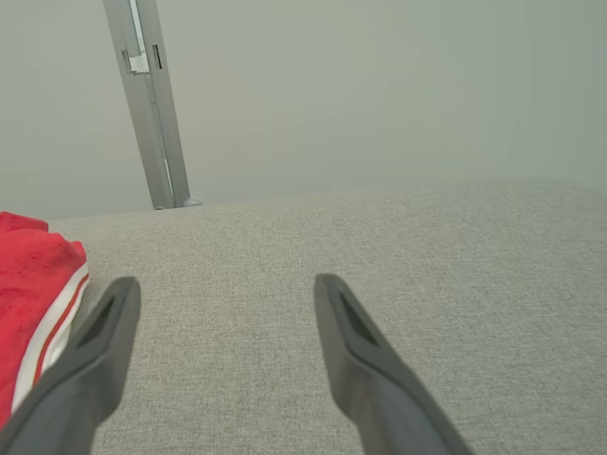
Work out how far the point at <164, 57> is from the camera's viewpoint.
The camera is separated from the point at <164, 57> by 67 cm.
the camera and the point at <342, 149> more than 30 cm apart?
Yes
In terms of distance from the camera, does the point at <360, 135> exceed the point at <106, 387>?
Yes
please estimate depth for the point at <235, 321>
Relative to the camera, the point at <235, 321> sits at a depth of 28 cm.
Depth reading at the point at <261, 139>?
From the viewpoint of this photo, the point at <261, 139> is 76 cm away.
